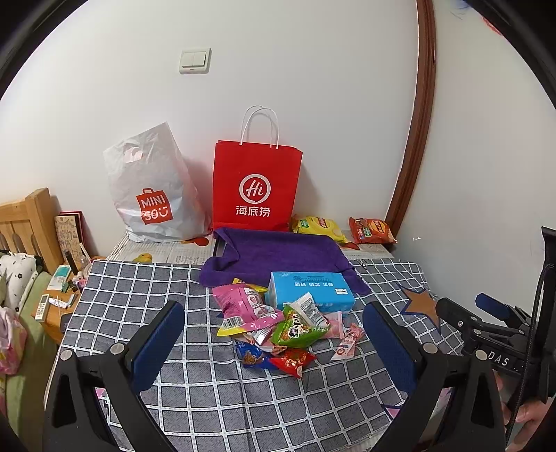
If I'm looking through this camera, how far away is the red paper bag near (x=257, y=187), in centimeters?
56.4 centimeters
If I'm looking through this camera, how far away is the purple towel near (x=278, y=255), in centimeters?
57.2 centimeters
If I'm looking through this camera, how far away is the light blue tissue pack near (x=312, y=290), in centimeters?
38.6 centimeters
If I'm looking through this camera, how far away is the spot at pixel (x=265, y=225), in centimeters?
62.0 centimeters
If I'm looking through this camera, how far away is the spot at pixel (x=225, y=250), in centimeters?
54.4 centimeters
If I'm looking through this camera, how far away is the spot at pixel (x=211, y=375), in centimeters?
25.9 centimeters
